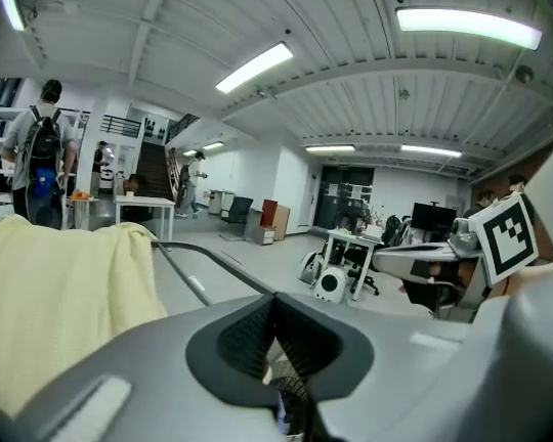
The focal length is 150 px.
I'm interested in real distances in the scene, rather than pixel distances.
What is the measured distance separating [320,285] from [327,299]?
0.162 metres

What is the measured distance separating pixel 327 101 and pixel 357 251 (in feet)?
8.414

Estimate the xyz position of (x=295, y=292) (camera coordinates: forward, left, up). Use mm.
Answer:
(1739, -226, -847)

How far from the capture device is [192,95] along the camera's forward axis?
92.60 inches

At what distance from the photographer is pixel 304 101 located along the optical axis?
7.736 feet

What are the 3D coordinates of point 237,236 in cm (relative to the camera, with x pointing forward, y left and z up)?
(358.6, 93.6, -37.9)

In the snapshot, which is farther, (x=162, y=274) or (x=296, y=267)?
(x=296, y=267)

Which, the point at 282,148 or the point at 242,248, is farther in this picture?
the point at 282,148

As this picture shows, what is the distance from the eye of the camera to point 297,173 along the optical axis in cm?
432.6

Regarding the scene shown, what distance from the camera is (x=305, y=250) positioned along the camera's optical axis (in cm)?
353.9

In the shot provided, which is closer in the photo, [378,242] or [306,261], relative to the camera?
[378,242]

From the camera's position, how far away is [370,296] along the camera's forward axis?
1794 millimetres

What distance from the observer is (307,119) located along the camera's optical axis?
2.952 metres

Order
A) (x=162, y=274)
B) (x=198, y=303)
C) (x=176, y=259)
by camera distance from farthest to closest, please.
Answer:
(x=176, y=259) → (x=162, y=274) → (x=198, y=303)

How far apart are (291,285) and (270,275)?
332 mm

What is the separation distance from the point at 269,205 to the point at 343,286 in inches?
103.92

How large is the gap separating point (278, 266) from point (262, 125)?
3.410 meters

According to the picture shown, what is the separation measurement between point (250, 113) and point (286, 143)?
116.8 centimetres

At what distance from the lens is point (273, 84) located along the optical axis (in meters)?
1.974

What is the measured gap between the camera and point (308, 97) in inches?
87.13

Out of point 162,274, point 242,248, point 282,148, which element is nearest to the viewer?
point 162,274

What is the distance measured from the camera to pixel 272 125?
3495 mm

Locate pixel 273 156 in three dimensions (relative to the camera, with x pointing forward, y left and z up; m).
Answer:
(3.712, 0.062, 1.646)
